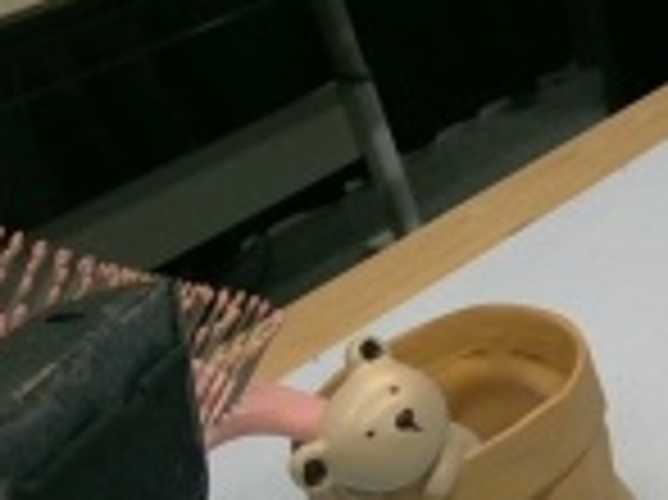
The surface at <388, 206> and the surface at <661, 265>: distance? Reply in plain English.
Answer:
Straight line: 153 cm.
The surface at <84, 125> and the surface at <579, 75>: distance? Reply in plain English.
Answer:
Straight line: 130 cm.
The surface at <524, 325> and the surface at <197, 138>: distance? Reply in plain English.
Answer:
Straight line: 168 cm.
